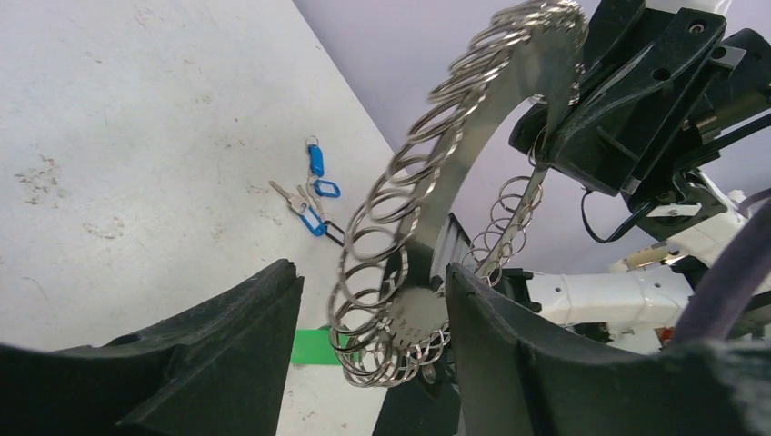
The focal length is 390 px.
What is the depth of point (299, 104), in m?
0.542
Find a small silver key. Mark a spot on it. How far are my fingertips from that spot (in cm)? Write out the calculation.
Where the fingertips would meet: at (369, 267), depth ≈ 14.9 cm
Small silver key: at (298, 204), depth ≈ 44.7 cm
Forward = object depth - fingertip depth = 44.7 - 14.9 = 29.8 cm
Right of the fingertips ≈ -9.1 cm
Down from the fingertips ≈ -3.7 cm
Distance = sqrt(forward^2 + right^2 + down^2) = sqrt(29.8^2 + (-9.1)^2 + (-3.7)^2) = 31.4 cm
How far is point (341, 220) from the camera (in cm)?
51.1
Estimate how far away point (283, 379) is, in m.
0.125
